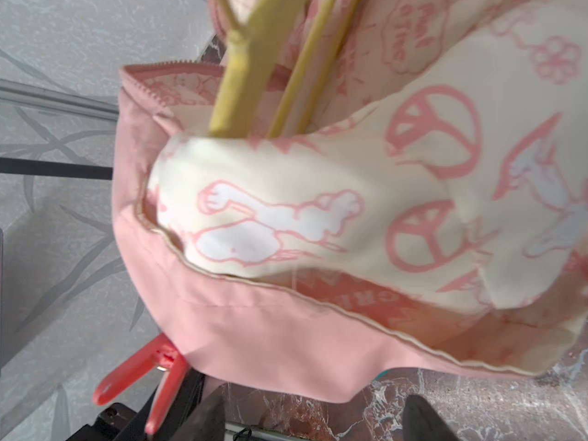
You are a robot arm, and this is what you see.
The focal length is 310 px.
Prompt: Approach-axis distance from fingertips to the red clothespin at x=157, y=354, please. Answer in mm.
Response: 36 millimetres

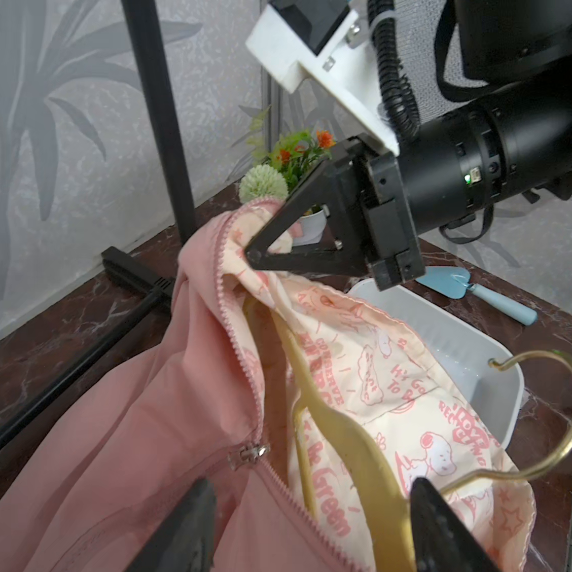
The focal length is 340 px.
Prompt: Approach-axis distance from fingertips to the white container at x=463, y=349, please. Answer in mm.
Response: 345 millimetres

